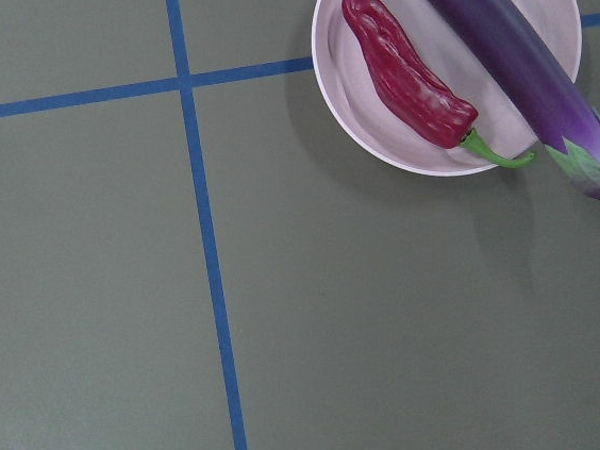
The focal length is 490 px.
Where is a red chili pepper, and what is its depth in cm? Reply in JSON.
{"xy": [414, 94], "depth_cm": 35.1}
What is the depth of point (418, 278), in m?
0.40
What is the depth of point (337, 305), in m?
0.40
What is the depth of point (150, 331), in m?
0.40
